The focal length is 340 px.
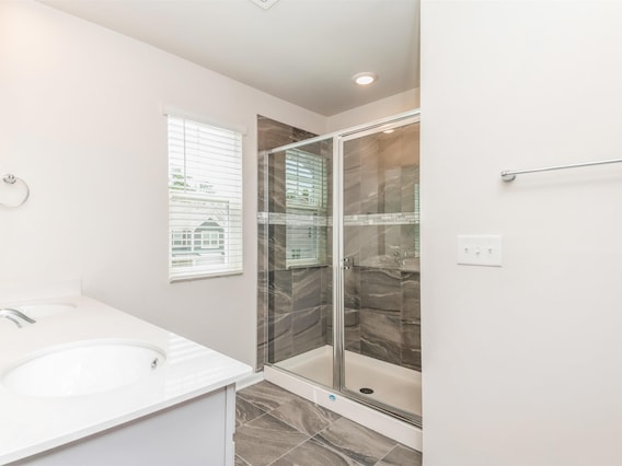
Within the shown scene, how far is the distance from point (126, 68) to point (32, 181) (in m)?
0.85

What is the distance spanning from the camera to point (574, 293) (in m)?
1.23

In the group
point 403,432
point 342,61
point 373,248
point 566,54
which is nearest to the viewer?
point 566,54

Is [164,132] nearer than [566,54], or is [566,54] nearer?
[566,54]

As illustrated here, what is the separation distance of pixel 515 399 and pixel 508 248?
0.59 metres

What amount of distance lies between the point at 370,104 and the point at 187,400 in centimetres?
288

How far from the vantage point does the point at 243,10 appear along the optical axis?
177 cm

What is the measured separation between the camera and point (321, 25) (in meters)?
1.92

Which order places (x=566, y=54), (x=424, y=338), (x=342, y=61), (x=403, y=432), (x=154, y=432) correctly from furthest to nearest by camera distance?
(x=342, y=61) > (x=403, y=432) > (x=424, y=338) > (x=566, y=54) > (x=154, y=432)

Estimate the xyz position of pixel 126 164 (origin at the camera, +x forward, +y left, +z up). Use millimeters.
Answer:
(1984, 1108, 410)

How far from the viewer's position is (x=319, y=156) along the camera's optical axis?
2.76 metres

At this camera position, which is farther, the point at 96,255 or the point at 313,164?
the point at 313,164

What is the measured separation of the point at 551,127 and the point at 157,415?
1539 millimetres

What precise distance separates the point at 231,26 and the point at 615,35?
1719mm

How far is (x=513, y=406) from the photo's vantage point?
1.35 metres

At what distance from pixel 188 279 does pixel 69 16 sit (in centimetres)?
163

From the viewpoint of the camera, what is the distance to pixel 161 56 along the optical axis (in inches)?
83.9

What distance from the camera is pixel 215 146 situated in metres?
2.43

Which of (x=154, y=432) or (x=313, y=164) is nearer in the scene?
(x=154, y=432)

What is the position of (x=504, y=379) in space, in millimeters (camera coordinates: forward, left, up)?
(1369, -762, -578)

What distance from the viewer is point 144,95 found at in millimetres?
2054

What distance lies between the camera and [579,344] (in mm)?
1218

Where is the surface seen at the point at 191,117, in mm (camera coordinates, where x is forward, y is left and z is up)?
(2258, 814, 782)
